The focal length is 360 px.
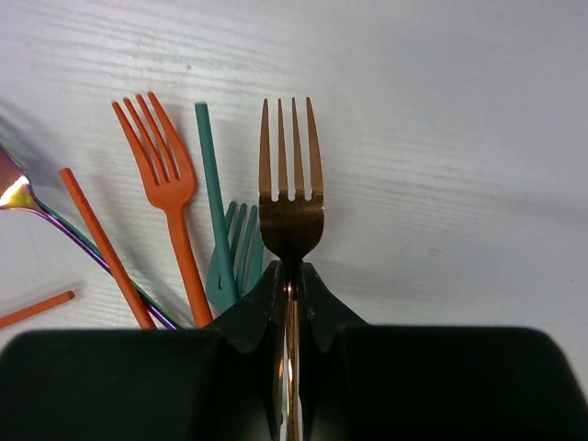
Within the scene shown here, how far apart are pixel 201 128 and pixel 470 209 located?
0.122 meters

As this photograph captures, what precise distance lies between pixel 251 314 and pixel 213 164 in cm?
8.1

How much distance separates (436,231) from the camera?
16.3 centimetres

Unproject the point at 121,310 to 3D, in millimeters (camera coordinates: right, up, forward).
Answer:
(-80, -43, 170)

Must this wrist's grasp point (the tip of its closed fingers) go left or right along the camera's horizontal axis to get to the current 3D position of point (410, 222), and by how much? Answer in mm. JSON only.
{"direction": "right", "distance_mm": 53}

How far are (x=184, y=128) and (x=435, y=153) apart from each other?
0.109 metres

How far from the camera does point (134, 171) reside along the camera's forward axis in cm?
15.7

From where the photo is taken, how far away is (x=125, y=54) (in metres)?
0.148

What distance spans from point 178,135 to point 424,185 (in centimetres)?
10.8

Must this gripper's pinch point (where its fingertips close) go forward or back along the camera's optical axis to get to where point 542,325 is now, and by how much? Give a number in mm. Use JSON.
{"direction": "forward", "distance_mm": 23}

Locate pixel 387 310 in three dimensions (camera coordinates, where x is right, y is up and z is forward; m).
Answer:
(0.045, -0.043, 0.170)

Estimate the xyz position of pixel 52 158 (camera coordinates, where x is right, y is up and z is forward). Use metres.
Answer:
(-0.104, 0.026, 0.156)

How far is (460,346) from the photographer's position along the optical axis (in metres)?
0.033

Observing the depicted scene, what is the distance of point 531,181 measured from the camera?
0.158 m

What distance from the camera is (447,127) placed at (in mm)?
154

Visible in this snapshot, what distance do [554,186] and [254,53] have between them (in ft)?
0.468

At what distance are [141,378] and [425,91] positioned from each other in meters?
0.154

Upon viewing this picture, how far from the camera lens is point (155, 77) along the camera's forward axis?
0.150 m

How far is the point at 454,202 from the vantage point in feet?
0.525

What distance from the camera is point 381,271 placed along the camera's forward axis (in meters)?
0.166

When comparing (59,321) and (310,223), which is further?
(59,321)

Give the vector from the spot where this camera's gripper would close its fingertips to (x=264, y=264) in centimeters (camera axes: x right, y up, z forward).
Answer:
(-1.2, 0.0, 1.5)

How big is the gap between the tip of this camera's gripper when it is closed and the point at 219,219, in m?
0.037

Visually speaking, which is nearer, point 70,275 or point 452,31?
point 452,31
